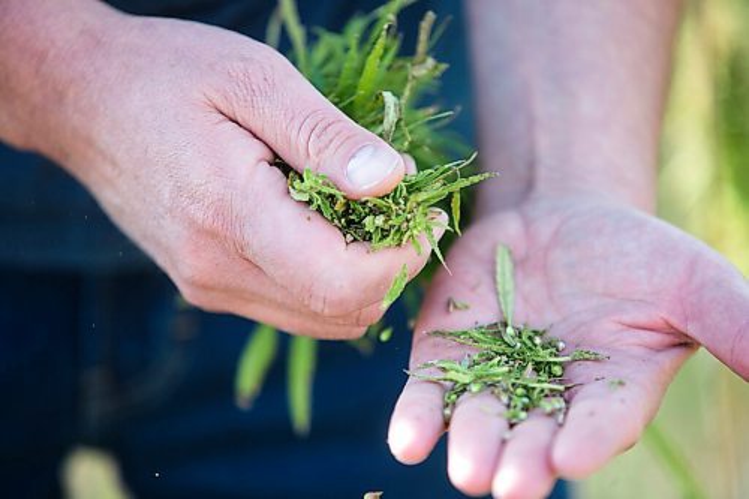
[request] How much jaw opening does the green leaf at (301, 381) require?
[reply] 1.0 centimeters
[request] What's the camera depth reading for the green leaf at (301, 381)?
[reply] 64.8 centimeters
